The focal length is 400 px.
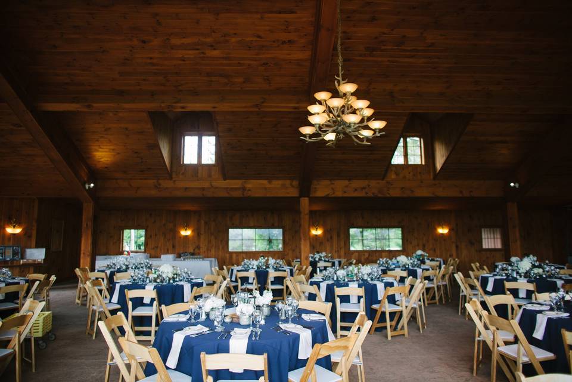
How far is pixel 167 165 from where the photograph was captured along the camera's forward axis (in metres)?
11.9

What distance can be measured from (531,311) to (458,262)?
10.9 m

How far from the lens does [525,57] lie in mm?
8406

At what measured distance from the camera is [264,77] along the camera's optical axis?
8.71 meters

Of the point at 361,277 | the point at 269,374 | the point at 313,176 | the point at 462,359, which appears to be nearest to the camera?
the point at 269,374

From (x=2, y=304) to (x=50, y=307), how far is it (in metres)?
2.65

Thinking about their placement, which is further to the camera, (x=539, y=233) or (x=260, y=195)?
(x=539, y=233)

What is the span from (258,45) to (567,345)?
6.83 meters

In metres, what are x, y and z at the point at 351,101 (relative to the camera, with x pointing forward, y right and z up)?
(5.22, 0.84, 1.16)

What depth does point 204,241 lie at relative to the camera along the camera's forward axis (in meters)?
14.7

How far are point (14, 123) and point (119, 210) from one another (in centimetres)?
545

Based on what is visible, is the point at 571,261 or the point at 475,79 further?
the point at 571,261

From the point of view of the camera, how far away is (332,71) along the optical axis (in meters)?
8.45

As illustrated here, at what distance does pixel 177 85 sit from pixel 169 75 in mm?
262

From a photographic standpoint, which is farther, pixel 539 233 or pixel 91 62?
pixel 539 233

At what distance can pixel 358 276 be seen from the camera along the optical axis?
730 centimetres

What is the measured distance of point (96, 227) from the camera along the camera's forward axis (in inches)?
507

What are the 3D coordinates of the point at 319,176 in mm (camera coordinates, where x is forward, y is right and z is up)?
(12008, 999, 433)

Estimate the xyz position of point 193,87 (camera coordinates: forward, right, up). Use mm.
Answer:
(8836, -2023, 2258)

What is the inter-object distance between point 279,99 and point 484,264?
1083 cm

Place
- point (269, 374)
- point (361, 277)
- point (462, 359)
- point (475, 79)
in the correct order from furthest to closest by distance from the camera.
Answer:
point (475, 79) > point (361, 277) > point (462, 359) > point (269, 374)

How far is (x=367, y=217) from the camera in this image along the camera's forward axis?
15125 millimetres

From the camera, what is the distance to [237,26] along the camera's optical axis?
302 inches
